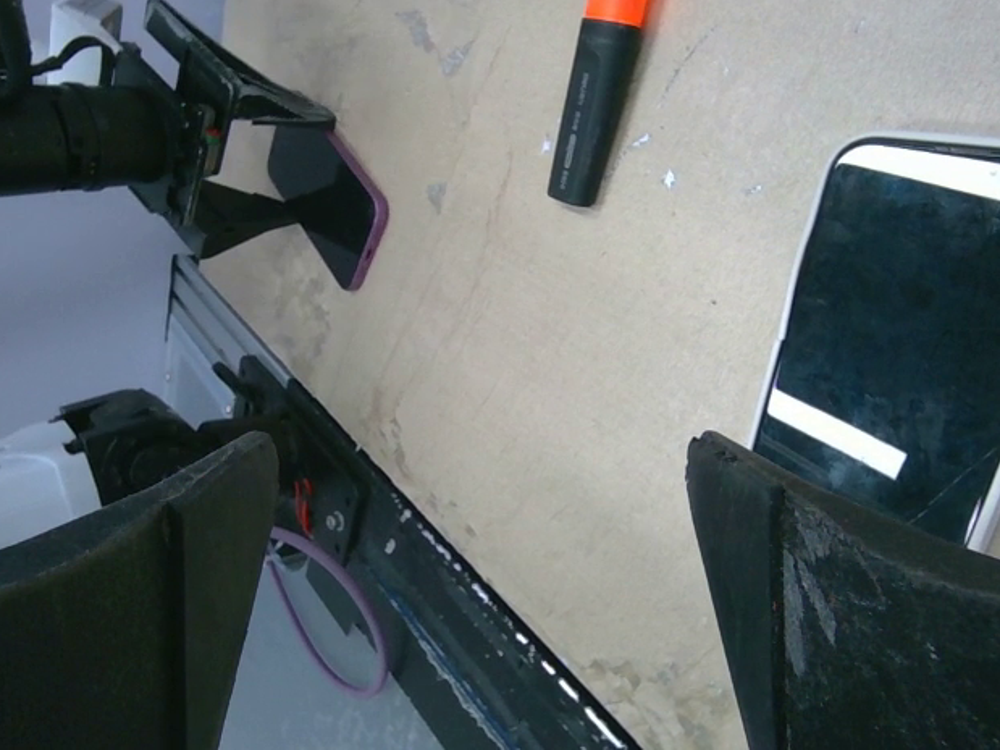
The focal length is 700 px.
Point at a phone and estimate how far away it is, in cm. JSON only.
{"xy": [963, 225], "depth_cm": 19.3}
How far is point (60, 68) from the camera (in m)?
0.426
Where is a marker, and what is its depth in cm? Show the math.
Position in the image: (616, 7)
Endpoints: (570, 81), (627, 93)
Apparent size = sqrt((627 - 570)**2 + (93 - 81)**2) = 58 px
Actual size ~ 2.4 cm
Distance from the camera = focal length * actual size / apparent size = 700 * 2.4 / 58 = 29.0 cm
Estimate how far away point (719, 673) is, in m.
0.280
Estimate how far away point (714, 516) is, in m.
0.132
